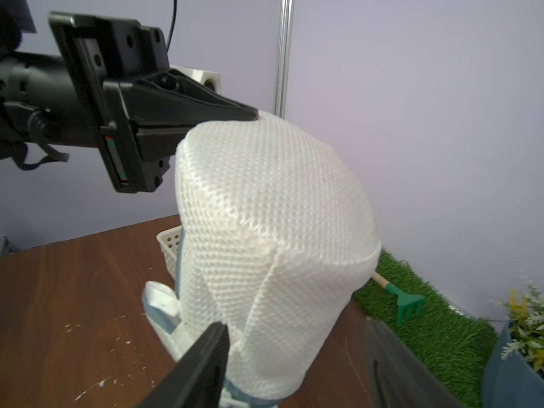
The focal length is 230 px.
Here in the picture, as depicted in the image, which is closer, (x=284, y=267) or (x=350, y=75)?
(x=284, y=267)

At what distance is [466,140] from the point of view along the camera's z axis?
40.5cm

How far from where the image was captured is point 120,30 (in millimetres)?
153

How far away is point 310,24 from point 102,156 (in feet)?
2.332

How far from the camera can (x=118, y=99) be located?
0.483 feet

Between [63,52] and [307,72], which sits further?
[307,72]

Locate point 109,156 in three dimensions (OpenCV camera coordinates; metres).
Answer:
(-0.112, -0.031, 0.167)

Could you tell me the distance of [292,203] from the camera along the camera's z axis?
11.6cm

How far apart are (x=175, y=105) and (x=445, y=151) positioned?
50.5 cm

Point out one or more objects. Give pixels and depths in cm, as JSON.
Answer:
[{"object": "small green rake", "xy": [406, 303], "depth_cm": 41.6}]

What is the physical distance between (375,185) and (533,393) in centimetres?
42.9

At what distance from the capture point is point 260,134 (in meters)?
0.149

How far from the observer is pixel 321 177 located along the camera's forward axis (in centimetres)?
13.8

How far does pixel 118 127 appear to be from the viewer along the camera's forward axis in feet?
0.510

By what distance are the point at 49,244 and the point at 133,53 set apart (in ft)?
2.103

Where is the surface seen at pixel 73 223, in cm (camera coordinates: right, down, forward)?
(-50.8, 4.8, 62.2)

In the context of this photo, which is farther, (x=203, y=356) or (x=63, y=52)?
(x=63, y=52)

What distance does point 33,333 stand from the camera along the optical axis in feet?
1.294
